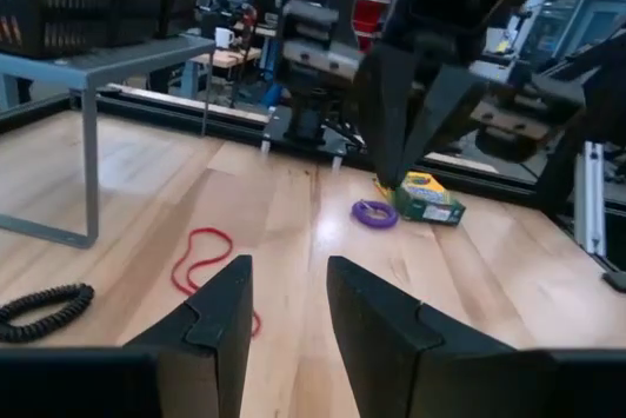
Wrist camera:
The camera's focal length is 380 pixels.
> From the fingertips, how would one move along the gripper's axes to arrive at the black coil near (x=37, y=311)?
14.8 cm left / 8.5 cm down / 10.3 cm forward
